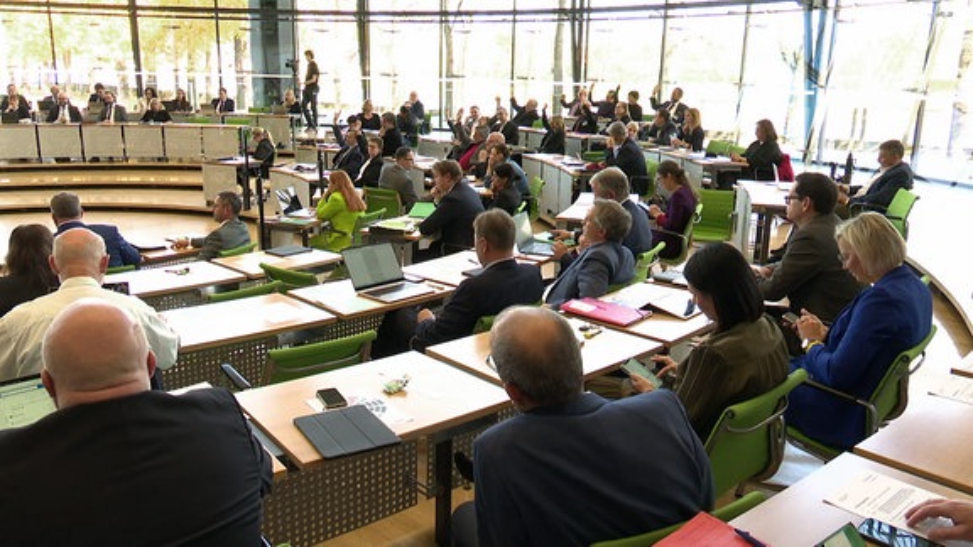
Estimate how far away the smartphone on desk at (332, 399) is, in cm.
278.9
